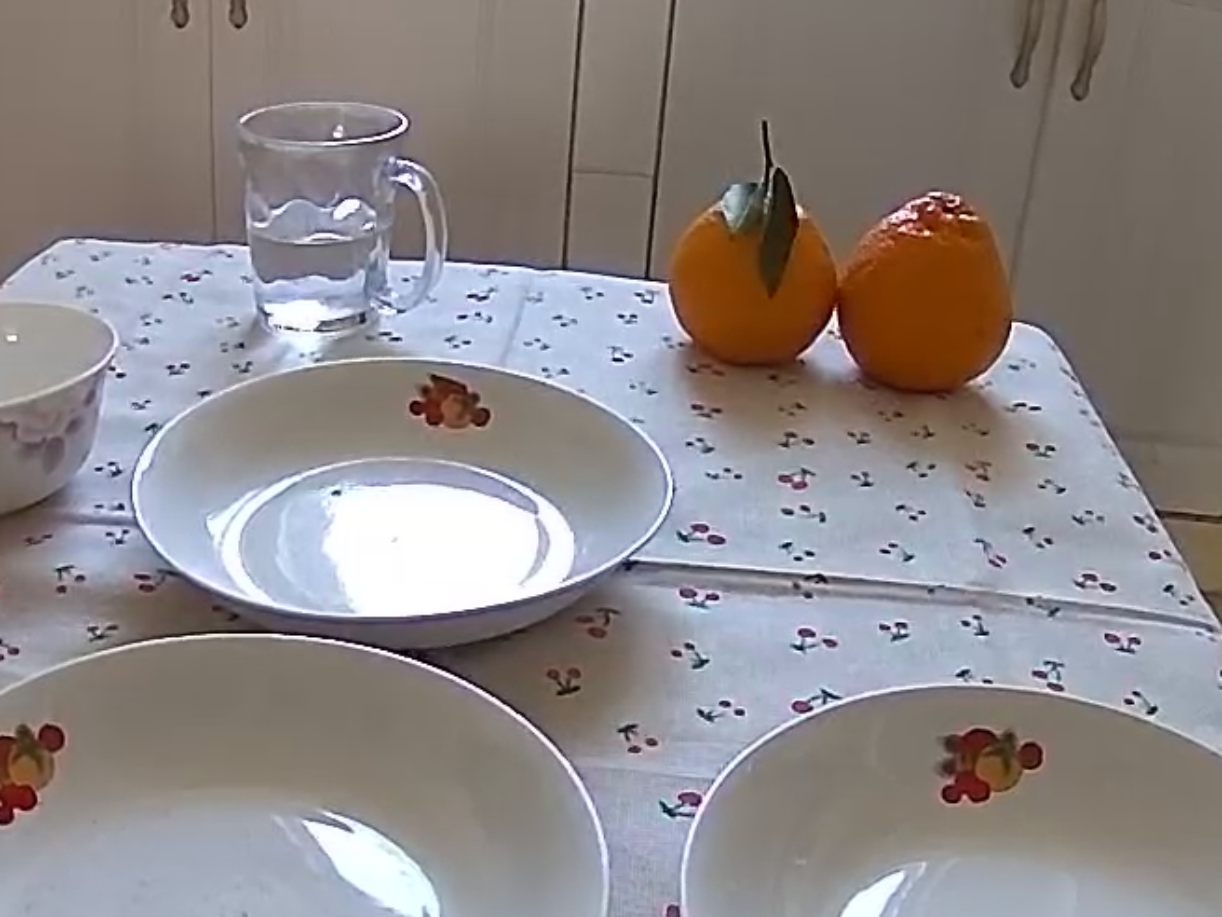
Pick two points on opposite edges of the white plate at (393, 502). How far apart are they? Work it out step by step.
Physical size: about 17.7 cm
Edges: (138, 466), (651, 537)
Size in pixels = sqrt((651 - 138)^2 + (537 - 466)^2) = 518 px
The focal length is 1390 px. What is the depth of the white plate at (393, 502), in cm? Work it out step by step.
Depth = focal length * physical size / size in pixels = 1390 * 17.7 / 518 = 47.5 cm
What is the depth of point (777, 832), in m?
0.347
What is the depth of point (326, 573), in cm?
45.0
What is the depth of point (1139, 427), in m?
1.472
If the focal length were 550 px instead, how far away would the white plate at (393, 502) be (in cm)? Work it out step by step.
Depth = focal length * physical size / size in pixels = 550 * 17.7 / 518 = 18.8 cm
